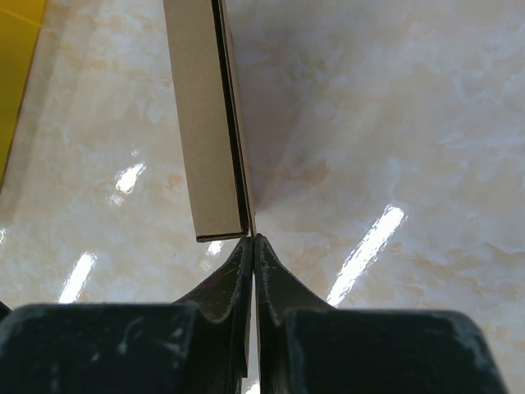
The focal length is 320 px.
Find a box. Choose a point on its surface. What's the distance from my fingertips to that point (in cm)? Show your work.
Where the fingertips would meet: pixel (254, 243), depth ≈ 14.9 cm
Box: pixel (199, 37), depth ≈ 15.2 cm
Forward = object depth − fingertip depth = 15.2 − 14.9 = 0.3 cm
Right of the fingertips ≈ -2.6 cm
Down from the fingertips ≈ -9.8 cm
Total distance = √(forward² + right² + down²) = √(0.3² + (-2.6)² + (-9.8)²) = 10.1 cm
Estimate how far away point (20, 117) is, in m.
0.279
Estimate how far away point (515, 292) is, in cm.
21.9
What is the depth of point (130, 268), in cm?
27.9
